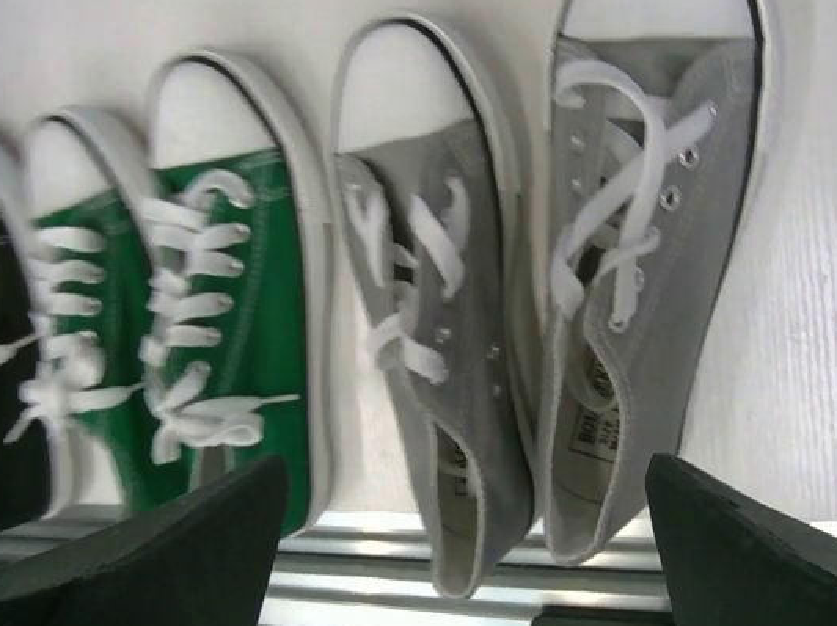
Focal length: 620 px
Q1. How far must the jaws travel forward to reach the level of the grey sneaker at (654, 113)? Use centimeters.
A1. 12 centimeters more.

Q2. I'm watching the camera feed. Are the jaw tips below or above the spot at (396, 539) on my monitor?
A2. In the picture, the jaw tips are above the spot at (396, 539).

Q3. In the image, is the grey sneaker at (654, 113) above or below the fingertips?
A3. The grey sneaker at (654, 113) appears above the fingertips in the image.

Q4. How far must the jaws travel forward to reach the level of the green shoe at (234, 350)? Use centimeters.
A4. 12 centimeters more.

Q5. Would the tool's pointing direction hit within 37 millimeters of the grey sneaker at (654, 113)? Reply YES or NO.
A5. NO

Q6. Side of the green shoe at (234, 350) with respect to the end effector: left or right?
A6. My answer: left.

